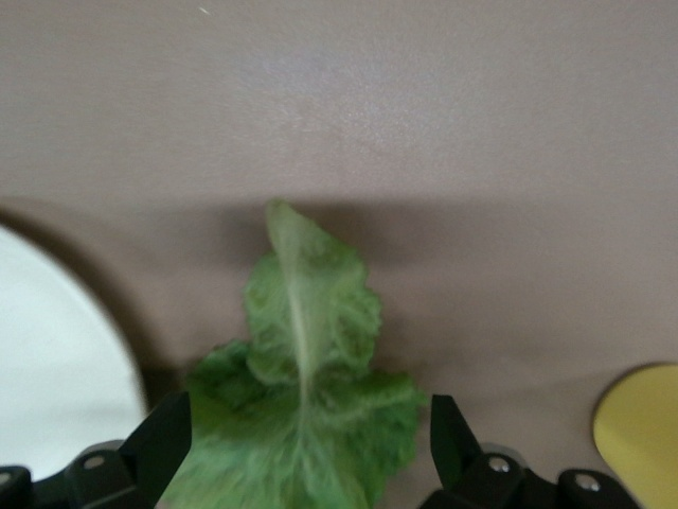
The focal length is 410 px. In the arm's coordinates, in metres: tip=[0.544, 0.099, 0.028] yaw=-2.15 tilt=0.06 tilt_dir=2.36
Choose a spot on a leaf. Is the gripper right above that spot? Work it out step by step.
Leaf: pixel (307, 403)
Going straight down, the gripper lands at: (316, 391)
Error right in the picture ~ -0.003 m
Error up in the picture ~ -0.006 m
Picture right, in the arm's axes = (cos(yaw), sin(yaw)) = (cos(-2.15), sin(-2.15)) = (-0.547, -0.837)
Picture up, in the arm's axes = (-sin(yaw), cos(yaw)) = (0.837, -0.547)
Move = error right * picture right + error up * picture up = -0.003 * (-0.547, -0.837) + (-0.006) * (0.837, -0.547) = (-0.003, 0.006) m
New position = tip + move = (0.544, 0.099) + (-0.003, 0.006) = (0.541, 0.105) m
Distance to move = sqrt((-0.003)**2 + 0.006**2) = 0.007 m
Lined up (within 0.02 m)? 0.007 < 0.02, so yes
